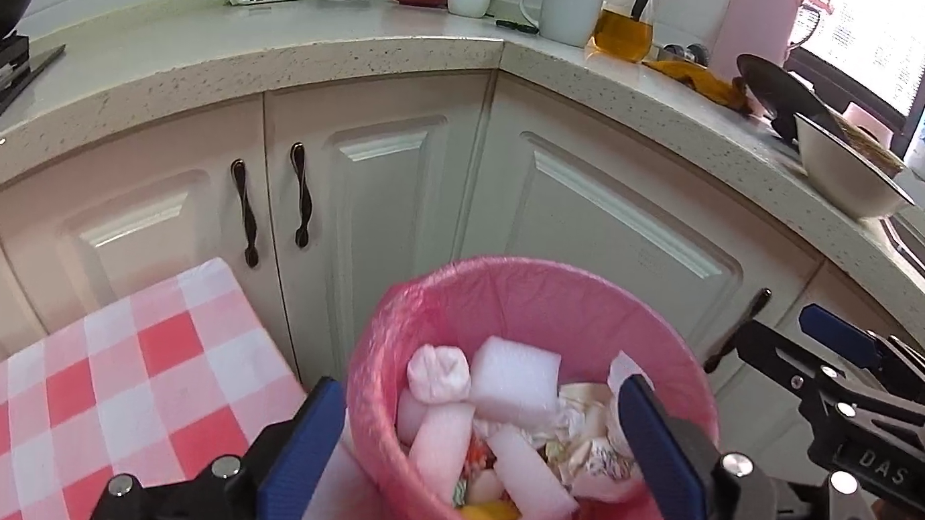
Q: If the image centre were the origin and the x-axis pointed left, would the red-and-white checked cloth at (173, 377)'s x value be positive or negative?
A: Positive.
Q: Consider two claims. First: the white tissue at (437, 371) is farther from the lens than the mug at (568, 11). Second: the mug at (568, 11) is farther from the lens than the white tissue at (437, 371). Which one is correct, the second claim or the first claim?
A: The second claim.
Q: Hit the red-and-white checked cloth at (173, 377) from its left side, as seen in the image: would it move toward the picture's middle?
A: Yes.
